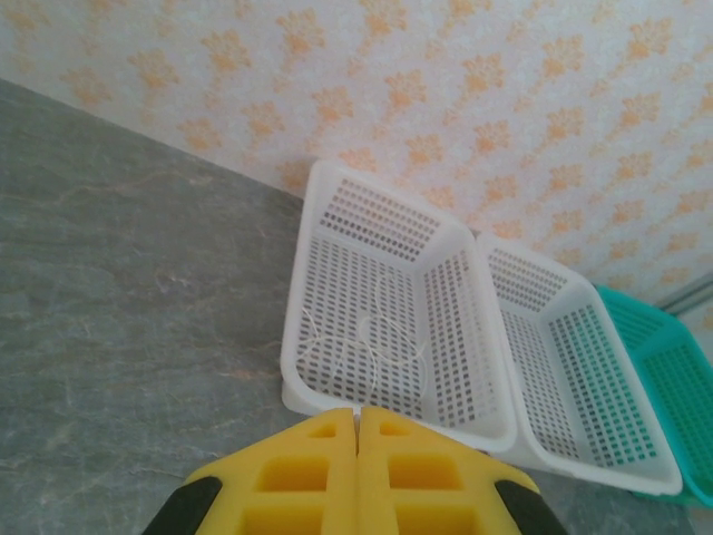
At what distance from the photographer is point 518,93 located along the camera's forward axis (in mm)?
554

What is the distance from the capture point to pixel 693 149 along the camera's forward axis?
0.616 m

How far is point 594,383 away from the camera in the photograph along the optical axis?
0.667m

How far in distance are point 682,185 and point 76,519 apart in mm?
847

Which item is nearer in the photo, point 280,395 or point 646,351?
point 280,395

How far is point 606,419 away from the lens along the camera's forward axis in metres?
0.633

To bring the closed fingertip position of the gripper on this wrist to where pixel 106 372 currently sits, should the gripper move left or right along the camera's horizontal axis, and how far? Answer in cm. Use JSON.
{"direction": "left", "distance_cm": 22.4}

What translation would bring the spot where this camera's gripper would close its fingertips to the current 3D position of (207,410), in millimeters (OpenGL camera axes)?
(-139, -102, -326)

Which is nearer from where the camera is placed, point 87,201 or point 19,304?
point 19,304

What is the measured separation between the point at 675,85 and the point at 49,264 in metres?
0.751

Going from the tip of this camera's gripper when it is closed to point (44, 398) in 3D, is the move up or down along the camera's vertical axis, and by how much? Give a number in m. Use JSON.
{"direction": "down", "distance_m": 0.074}

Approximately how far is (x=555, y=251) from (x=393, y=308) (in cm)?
34.4

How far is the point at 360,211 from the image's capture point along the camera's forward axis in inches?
24.78

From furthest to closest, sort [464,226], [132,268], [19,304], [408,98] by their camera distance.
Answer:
[464,226] → [408,98] → [132,268] → [19,304]

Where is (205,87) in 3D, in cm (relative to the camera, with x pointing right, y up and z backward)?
(-18.3, 22.8, -54.8)

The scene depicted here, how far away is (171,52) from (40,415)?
0.411 metres

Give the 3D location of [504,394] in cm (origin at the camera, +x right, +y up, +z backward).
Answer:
(16.7, -13.7, -47.7)

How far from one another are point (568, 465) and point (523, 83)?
0.448 metres

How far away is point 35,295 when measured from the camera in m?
0.405

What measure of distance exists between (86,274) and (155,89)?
256 mm

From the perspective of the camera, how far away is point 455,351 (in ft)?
1.835

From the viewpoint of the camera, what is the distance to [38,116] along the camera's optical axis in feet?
1.731

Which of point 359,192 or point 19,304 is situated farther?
point 359,192

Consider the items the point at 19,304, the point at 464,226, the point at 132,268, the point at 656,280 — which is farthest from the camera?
the point at 656,280

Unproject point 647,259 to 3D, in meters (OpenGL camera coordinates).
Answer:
(0.535, 0.017, -0.783)

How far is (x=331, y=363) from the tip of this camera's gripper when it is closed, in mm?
427

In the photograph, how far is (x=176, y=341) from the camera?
445 millimetres
